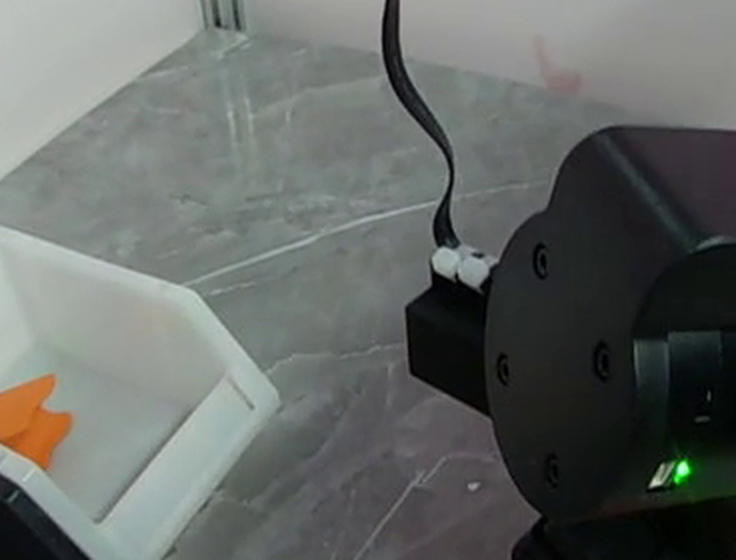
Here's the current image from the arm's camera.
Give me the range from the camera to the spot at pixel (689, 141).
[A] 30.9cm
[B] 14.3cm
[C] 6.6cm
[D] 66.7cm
B
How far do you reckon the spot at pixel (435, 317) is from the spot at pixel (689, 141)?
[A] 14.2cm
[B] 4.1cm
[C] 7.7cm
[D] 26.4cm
A
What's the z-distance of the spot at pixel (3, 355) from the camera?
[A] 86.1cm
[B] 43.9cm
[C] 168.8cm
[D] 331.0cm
B
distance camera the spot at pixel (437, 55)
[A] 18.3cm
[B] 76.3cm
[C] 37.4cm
B
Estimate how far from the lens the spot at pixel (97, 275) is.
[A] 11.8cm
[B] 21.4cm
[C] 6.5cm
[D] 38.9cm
D
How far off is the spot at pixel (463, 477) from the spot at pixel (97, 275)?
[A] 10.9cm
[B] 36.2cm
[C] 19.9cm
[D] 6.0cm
C
